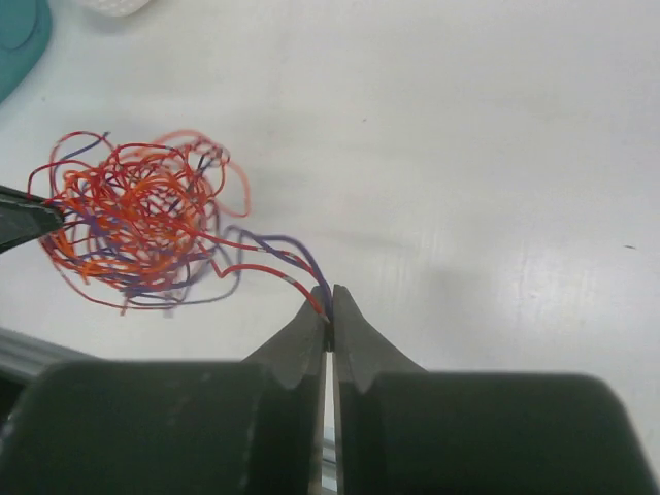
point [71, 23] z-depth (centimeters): 46.3
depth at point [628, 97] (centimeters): 30.0
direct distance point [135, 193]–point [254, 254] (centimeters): 14.2
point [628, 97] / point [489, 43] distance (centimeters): 11.3
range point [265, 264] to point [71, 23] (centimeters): 37.7
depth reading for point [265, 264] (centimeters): 37.1
